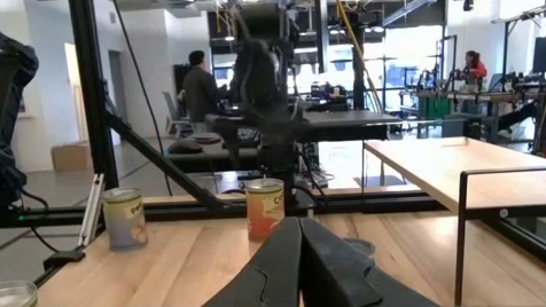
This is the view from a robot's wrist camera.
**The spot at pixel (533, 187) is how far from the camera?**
39.0 centimeters

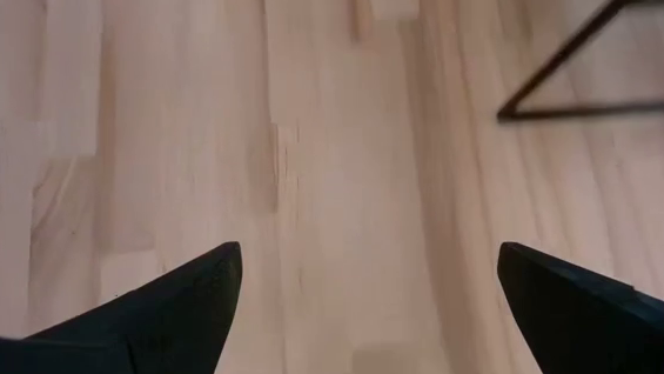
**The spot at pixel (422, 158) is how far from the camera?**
30.6 centimeters

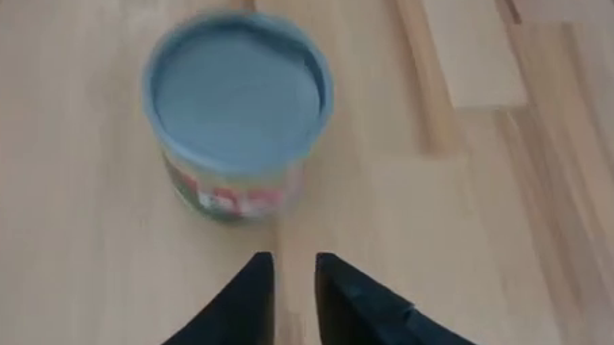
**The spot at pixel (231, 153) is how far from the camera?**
14.0 centimeters

